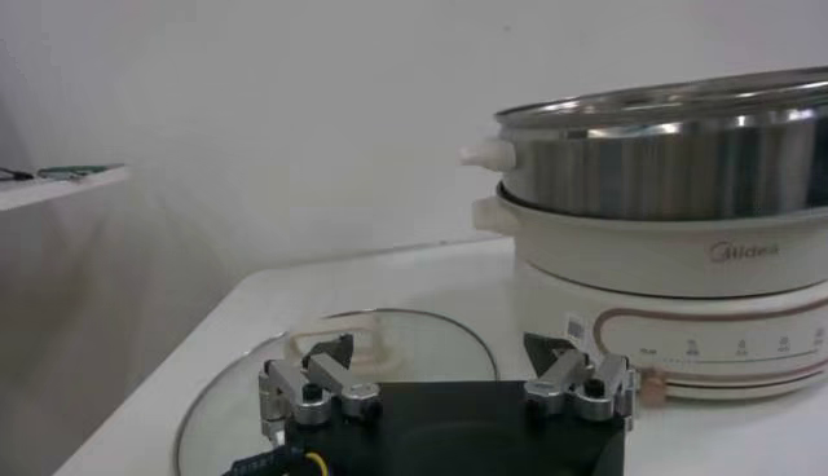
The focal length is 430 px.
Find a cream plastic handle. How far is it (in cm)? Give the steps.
Position in the image: (489, 154)
Endpoints: (461, 154), (515, 154)
Span in the image = 515 − 461 = 54 px
Real span ≈ 4.7 cm
Distance from the camera = focal length × real span / span in the image = 430 × 4.7 / 54 = 37.4 cm
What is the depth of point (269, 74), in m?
0.65
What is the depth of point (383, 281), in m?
0.63
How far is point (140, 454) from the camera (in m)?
0.35
